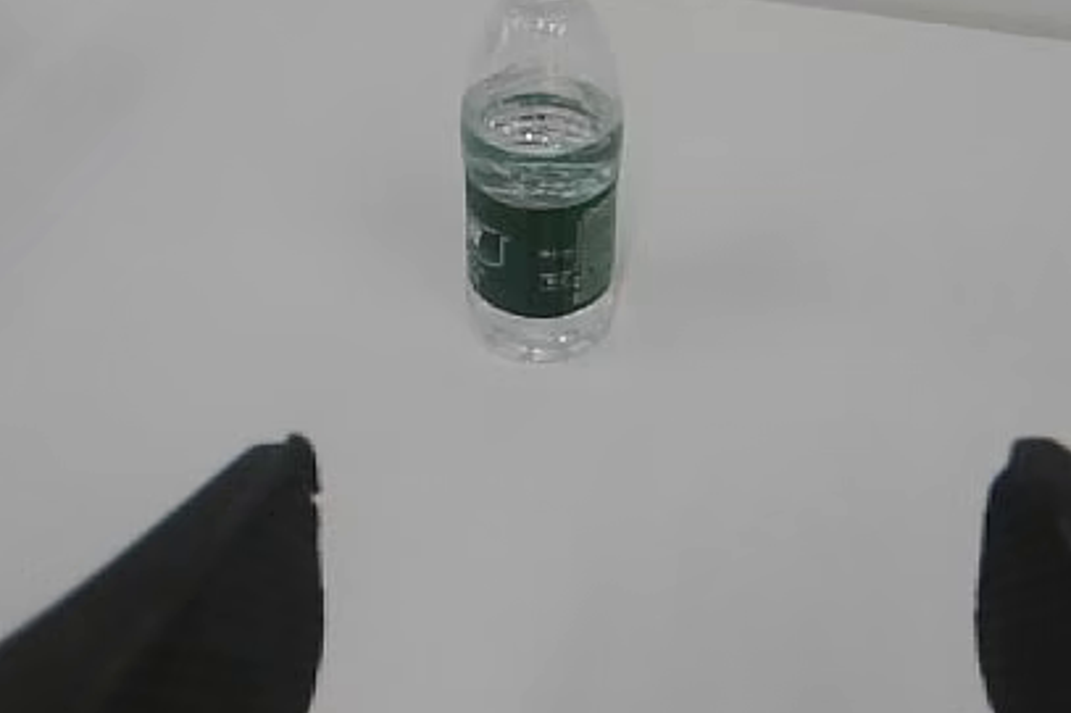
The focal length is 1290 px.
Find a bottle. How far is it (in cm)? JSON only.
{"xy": [535, 156], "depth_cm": 45.5}
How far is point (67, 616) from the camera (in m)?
0.086
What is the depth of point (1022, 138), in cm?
65.7
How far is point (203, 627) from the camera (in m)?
0.089
